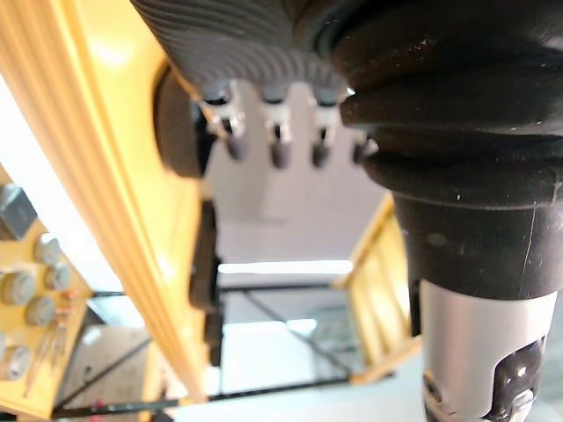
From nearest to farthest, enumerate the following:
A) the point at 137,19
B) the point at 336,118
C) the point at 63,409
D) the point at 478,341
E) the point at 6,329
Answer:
1. the point at 478,341
2. the point at 336,118
3. the point at 137,19
4. the point at 6,329
5. the point at 63,409

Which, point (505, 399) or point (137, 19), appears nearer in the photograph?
point (505, 399)

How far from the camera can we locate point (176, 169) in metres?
0.33

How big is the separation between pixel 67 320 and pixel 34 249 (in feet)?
1.07

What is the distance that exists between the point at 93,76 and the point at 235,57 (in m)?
0.14

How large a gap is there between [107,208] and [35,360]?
0.94m

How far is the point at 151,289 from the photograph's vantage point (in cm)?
34.4

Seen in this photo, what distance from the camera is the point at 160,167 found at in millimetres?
309

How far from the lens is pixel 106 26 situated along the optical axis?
0.550 feet

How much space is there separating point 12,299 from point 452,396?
1.02 meters

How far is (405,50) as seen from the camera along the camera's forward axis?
0.05 m

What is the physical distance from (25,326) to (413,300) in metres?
1.09

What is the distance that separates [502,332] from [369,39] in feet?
0.23

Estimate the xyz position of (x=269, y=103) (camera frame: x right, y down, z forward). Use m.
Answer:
(-0.010, -0.063, 0.141)

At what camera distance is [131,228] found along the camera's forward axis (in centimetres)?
25.8

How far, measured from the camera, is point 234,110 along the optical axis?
0.14m

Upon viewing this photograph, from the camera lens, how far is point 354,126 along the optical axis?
0.07 metres

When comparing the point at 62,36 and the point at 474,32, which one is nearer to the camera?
the point at 474,32

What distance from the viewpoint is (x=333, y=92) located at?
0.11 metres

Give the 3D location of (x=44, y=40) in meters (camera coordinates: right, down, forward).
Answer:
(-0.136, -0.101, 0.144)

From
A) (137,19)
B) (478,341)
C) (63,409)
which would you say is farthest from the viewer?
(63,409)

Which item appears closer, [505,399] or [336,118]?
[505,399]

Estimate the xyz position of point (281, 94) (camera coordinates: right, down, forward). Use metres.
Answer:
(-0.003, -0.058, 0.121)
